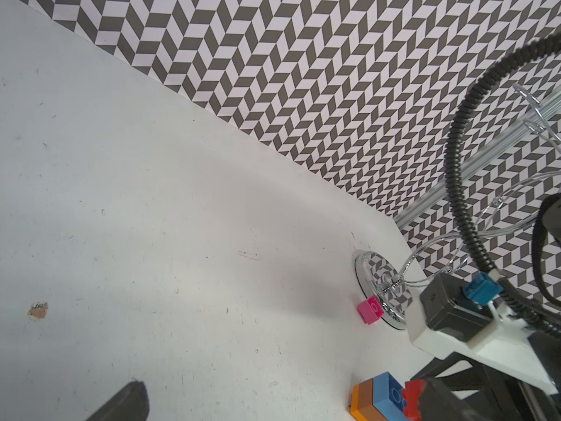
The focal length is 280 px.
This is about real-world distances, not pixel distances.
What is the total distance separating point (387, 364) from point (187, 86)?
51.8 centimetres

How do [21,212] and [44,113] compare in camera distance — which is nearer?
[21,212]

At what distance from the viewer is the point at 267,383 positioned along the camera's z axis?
0.829ft

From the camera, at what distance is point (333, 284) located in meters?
0.434

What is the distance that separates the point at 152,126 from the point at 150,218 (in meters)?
0.154

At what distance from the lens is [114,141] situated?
31.5cm

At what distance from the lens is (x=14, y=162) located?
8.90 inches

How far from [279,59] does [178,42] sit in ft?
0.546

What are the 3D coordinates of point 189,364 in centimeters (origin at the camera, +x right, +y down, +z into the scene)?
(-7.5, 11.8, 21.7)

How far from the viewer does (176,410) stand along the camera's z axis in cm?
19.1

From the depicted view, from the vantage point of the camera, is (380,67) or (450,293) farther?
(380,67)

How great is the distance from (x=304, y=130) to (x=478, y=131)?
47.4 centimetres

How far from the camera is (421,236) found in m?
0.873

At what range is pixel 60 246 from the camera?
8.23 inches

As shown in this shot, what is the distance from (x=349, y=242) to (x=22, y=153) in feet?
1.641

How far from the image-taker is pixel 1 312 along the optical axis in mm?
163

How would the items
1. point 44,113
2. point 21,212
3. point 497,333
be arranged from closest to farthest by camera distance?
1. point 497,333
2. point 21,212
3. point 44,113

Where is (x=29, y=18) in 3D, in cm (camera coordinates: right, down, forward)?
(-31.2, -22.1, 34.8)

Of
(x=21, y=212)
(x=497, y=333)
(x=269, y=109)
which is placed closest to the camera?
(x=497, y=333)

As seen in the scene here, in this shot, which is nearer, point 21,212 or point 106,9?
point 21,212

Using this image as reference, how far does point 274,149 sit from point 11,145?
1.459 ft

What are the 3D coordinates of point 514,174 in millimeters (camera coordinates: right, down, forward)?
(601, -86, 752)

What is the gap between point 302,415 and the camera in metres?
0.257
